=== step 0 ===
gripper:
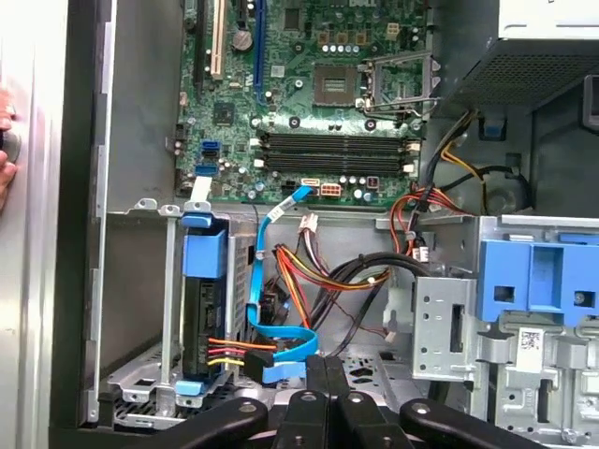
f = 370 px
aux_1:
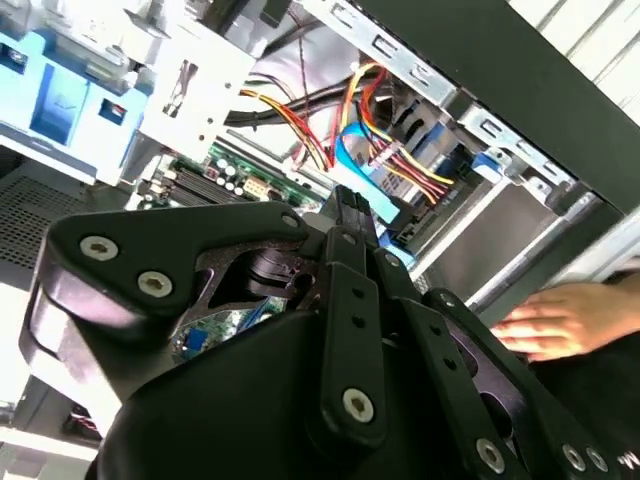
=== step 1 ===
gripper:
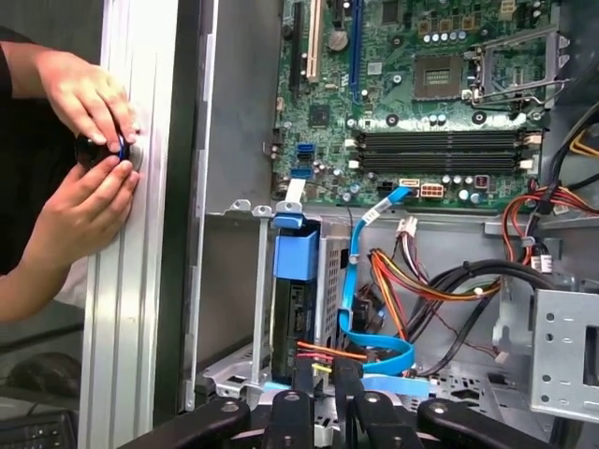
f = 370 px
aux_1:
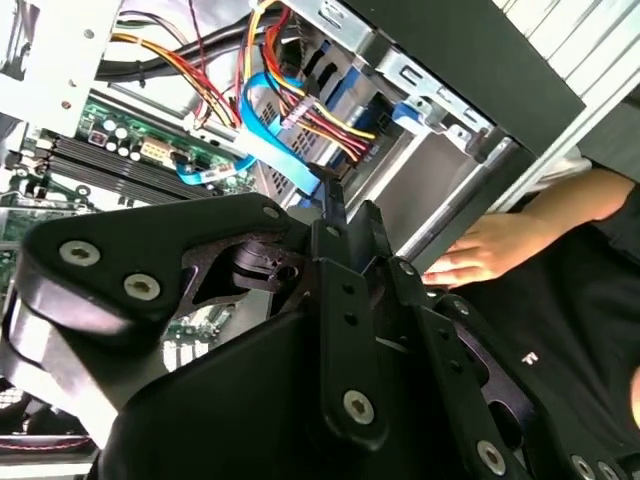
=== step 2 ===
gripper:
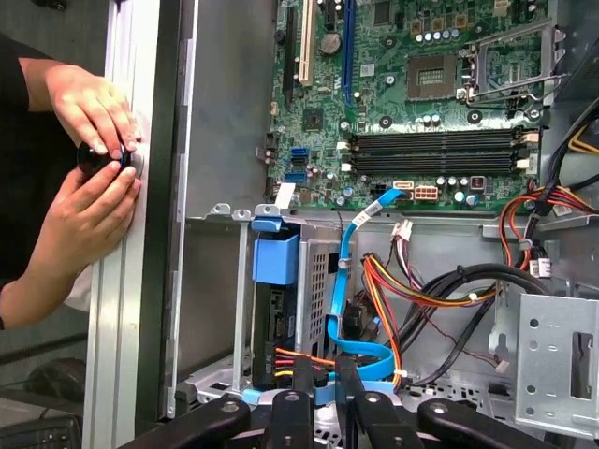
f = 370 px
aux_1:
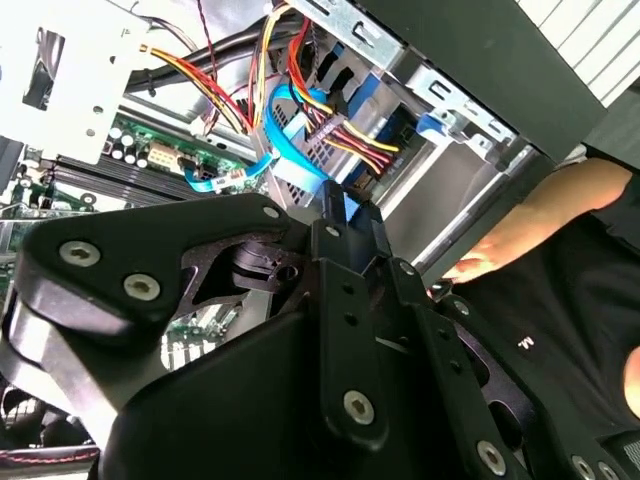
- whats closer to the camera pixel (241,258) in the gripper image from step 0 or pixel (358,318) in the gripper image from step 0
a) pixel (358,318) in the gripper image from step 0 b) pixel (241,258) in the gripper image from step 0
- b
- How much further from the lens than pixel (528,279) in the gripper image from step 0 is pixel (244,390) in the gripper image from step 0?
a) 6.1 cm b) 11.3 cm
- a
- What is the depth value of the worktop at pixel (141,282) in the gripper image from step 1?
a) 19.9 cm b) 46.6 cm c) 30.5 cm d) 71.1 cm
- b
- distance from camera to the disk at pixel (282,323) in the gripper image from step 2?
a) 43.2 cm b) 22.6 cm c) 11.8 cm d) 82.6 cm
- b
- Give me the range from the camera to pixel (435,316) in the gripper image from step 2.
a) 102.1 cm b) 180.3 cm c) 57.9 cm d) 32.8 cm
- d
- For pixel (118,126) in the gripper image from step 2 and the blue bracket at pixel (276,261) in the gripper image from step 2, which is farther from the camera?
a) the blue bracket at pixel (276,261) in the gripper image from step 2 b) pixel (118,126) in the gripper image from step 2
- b
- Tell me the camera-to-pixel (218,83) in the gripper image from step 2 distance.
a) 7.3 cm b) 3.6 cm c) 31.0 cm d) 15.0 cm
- c
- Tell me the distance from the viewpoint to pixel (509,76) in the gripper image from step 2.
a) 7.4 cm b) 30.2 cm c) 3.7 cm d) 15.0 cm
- b
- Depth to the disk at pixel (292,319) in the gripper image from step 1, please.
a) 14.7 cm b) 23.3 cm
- b
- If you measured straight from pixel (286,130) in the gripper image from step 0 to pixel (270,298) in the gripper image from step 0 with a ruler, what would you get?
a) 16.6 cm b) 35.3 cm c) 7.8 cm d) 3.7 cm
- a
